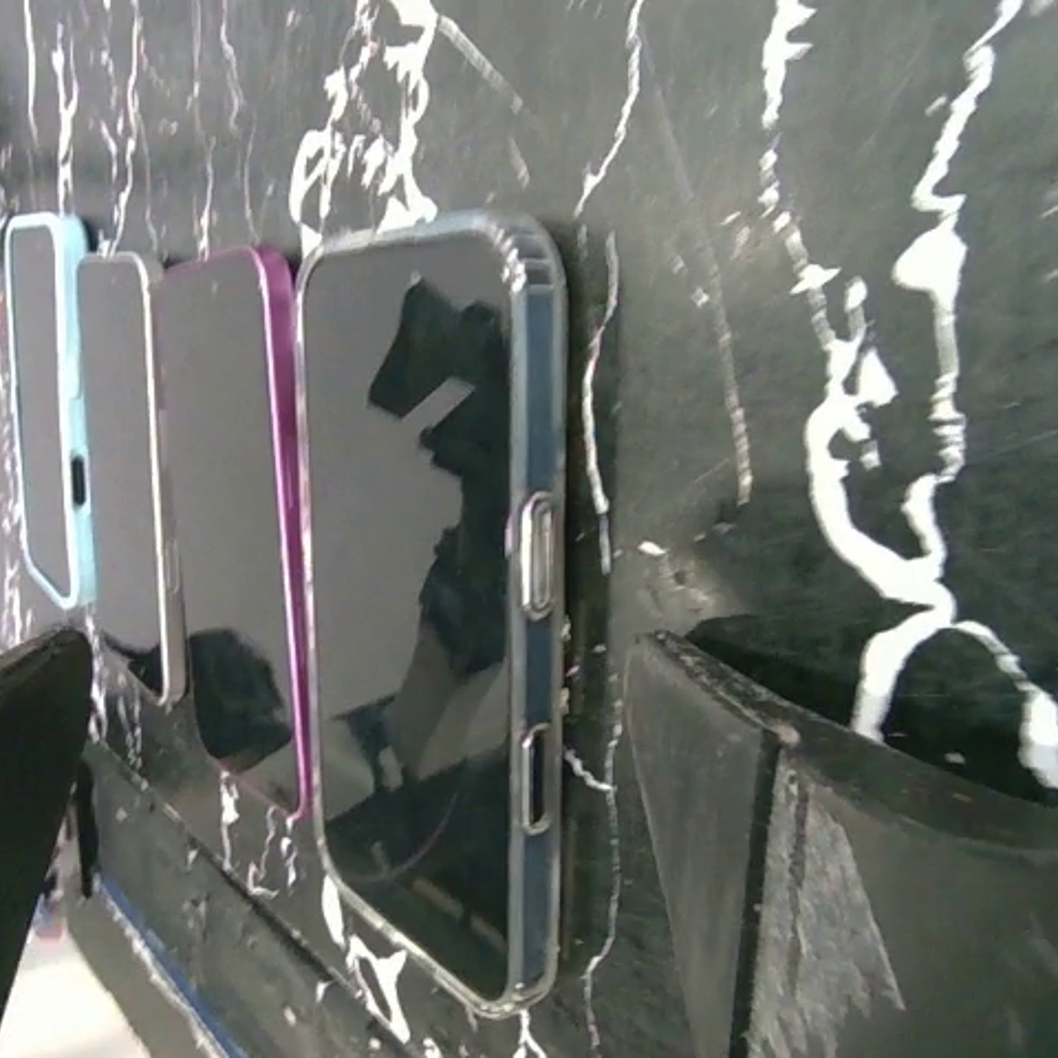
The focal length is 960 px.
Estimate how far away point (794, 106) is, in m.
0.12
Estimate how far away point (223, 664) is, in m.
0.28
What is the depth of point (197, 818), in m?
0.33
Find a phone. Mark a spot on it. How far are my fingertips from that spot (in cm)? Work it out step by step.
Where the fingertips would meet: at (354, 652), depth ≈ 14.9 cm
Phone: at (433, 303), depth ≈ 17.1 cm
Forward = object depth - fingertip depth = 17.1 - 14.9 = 2.2 cm
Right of the fingertips ≈ 1.3 cm
Down from the fingertips ≈ -6.0 cm
Straight-line distance = √(forward² + right² + down²) = √(2.2² + 1.3² + (-6.0)²) = 6.5 cm
